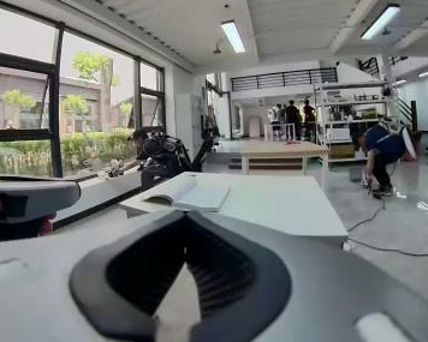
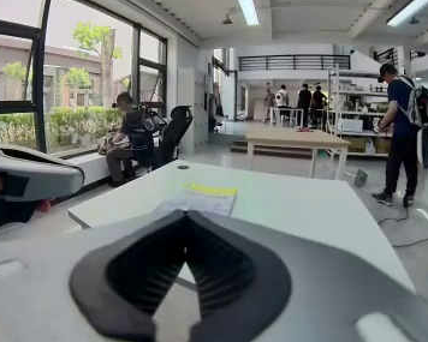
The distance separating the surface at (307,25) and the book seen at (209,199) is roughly 4.49 metres.
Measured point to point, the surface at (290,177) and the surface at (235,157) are 2.98 metres apart.
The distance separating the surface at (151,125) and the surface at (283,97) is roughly 4.30 metres.
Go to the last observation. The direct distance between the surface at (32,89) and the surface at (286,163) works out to 4.11 metres.
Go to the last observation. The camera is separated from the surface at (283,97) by 4.87 metres.
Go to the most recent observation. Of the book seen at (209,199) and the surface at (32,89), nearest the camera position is the book seen at (209,199).
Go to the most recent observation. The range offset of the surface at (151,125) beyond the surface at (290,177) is 1.19 metres.
